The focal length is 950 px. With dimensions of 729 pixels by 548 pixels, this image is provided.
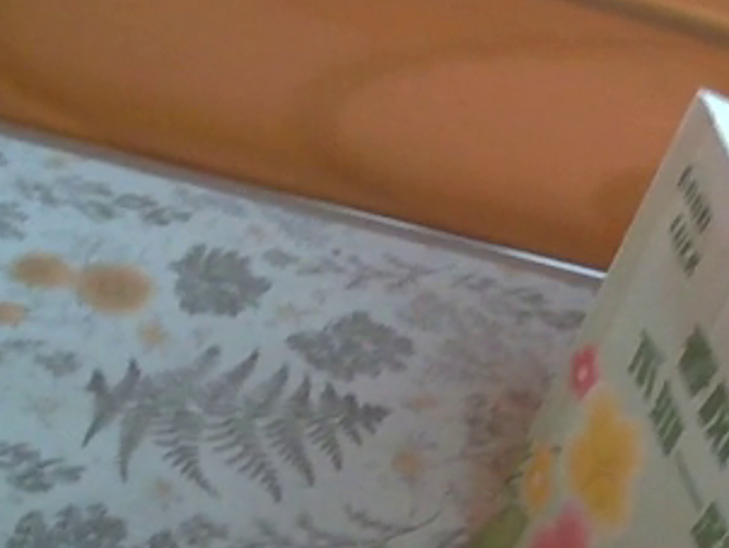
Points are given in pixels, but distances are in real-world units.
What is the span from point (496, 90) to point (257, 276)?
0.198m

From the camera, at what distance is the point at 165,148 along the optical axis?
2.204 feet

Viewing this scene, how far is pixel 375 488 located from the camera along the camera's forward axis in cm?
47.8

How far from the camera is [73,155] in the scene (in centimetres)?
62.7

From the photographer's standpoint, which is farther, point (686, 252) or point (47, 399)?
point (47, 399)

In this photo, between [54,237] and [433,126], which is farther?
[433,126]

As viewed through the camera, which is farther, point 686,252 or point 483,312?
point 483,312

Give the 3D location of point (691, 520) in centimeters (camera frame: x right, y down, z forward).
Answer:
(9.2, 6.9, 25.5)

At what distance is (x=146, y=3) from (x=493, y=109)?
0.230 metres

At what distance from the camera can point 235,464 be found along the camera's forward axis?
471 millimetres

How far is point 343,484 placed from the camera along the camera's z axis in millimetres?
477

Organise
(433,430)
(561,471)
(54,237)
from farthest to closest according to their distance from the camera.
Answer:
1. (54,237)
2. (433,430)
3. (561,471)

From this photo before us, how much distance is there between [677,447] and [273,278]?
1.151 ft

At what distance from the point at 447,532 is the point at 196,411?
14.2cm

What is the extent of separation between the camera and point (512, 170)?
2.142ft

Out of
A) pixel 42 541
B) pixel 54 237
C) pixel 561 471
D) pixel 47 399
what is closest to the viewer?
pixel 561 471

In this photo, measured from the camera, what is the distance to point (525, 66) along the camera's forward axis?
0.606 m

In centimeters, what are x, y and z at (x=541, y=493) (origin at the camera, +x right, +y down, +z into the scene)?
(7.0, 8.6, 36.3)

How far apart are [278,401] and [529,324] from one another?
18.1 cm

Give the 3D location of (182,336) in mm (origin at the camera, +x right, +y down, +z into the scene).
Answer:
(-98, 35, 529)

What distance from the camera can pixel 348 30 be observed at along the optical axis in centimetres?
60.4

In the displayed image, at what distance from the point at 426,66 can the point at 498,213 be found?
4.88 inches

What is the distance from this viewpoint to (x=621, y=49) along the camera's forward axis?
1.942ft
